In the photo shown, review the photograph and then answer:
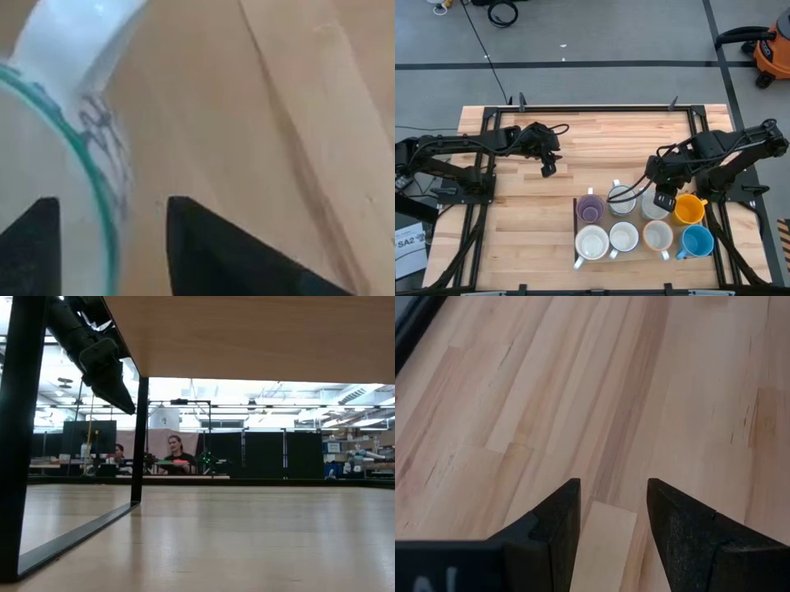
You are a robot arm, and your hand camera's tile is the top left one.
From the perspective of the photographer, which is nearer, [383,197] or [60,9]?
[60,9]

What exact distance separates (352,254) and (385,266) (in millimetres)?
20

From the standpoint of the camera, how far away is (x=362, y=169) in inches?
14.43

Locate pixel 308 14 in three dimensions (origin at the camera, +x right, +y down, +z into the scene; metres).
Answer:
(0.061, -0.077, 0.348)

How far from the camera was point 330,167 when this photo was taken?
36.6 centimetres

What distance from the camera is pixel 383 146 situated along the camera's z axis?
1.194 feet

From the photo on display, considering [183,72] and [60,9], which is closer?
[60,9]

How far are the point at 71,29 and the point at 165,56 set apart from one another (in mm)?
244

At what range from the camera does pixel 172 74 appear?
1.160 ft

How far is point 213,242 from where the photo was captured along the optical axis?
0.087 m

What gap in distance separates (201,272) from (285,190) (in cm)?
28.4

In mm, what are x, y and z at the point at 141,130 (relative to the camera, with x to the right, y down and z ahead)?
(-36, -11, 360)

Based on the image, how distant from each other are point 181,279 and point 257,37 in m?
0.270

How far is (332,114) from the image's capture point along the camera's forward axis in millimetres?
360

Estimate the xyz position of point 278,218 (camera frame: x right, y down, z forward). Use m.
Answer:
(0.046, 0.043, 0.372)

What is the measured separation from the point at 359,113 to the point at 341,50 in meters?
0.038

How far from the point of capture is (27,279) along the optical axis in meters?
0.070

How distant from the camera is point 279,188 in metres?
0.368

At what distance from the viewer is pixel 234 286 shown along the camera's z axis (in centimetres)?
7.7

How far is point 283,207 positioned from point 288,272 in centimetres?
29.4
